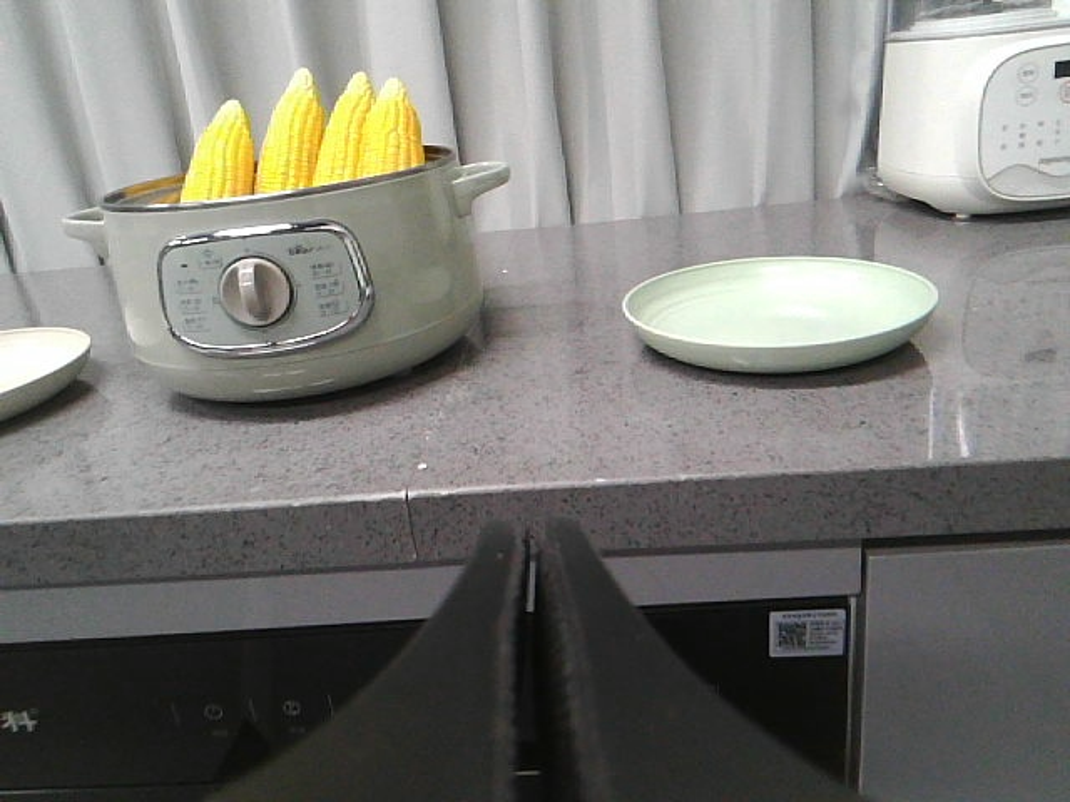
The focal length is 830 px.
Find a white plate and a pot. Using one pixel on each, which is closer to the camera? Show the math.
White plate: at (786, 313), depth ≈ 59.2 cm
Pot: at (313, 291), depth ≈ 49.3 cm
Comparison: 49.3 < 59.2
Closer: pot
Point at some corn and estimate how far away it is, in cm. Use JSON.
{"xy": [221, 166], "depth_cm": 60.8}
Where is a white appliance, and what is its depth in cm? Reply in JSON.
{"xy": [975, 104], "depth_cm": 74.6}
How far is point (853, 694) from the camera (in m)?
0.479
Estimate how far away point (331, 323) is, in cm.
50.0
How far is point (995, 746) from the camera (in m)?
0.483
